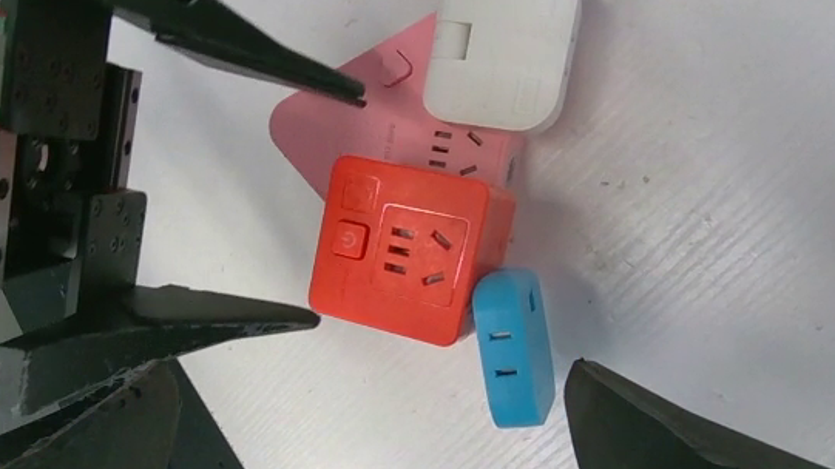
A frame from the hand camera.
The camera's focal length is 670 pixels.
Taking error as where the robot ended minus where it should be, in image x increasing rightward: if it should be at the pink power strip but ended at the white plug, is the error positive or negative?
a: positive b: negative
a
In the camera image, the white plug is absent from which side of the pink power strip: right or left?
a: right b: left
b
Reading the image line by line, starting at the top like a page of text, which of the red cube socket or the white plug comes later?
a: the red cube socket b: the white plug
a
